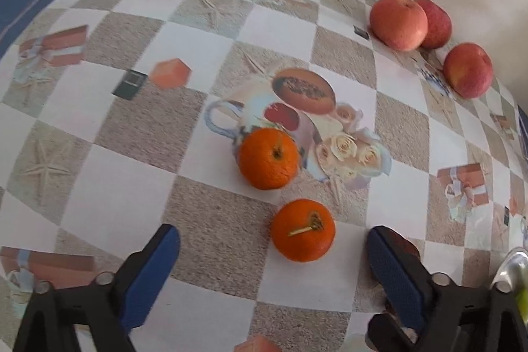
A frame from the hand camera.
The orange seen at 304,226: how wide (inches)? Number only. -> 1.4
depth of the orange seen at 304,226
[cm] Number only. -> 12.4
